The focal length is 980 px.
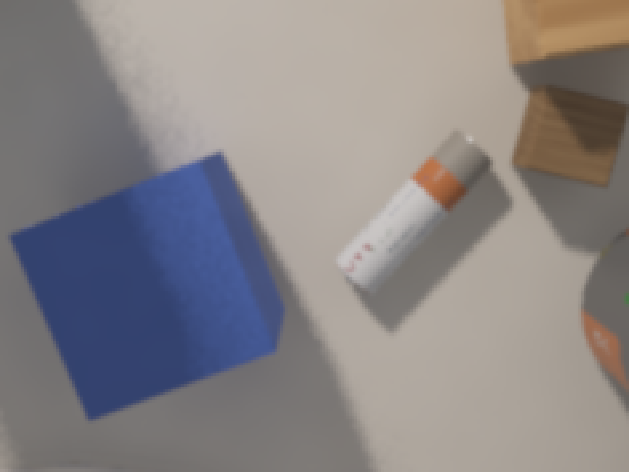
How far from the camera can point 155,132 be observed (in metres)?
0.280

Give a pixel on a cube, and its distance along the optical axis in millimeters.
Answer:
(571, 134), 256 millimeters

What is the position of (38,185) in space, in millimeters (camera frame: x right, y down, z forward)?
(-80, -15, 282)

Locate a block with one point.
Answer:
(153,286)

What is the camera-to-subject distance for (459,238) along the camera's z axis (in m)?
0.283

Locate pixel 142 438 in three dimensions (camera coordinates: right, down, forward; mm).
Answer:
(-52, 61, 292)

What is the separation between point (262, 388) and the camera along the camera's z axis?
0.289m

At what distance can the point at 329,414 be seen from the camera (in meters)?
0.290

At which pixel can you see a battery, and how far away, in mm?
(414, 212), 268 mm

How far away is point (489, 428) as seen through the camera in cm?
29.0

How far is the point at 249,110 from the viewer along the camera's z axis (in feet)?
0.915

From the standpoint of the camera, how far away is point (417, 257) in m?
0.284

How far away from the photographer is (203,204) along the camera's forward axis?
23.2 cm
